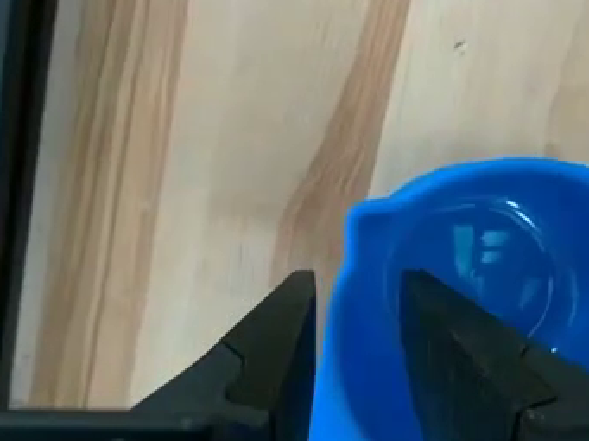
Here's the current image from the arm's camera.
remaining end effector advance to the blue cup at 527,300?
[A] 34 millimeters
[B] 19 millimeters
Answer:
A
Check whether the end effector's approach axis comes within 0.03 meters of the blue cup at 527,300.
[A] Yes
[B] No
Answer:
B
